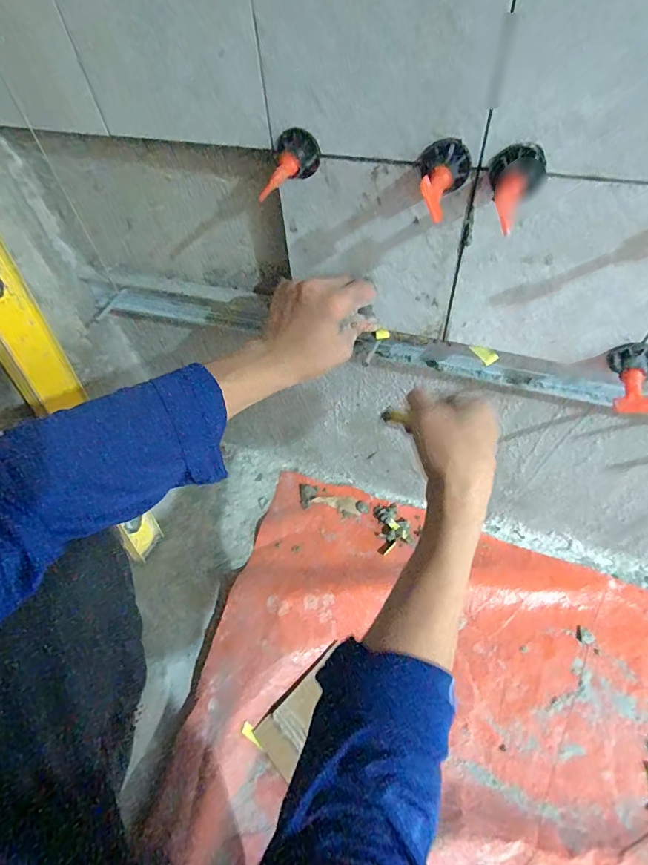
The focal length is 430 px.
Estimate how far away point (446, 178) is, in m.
0.258
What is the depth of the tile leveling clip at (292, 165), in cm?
30.1
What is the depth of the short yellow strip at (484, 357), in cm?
39.6
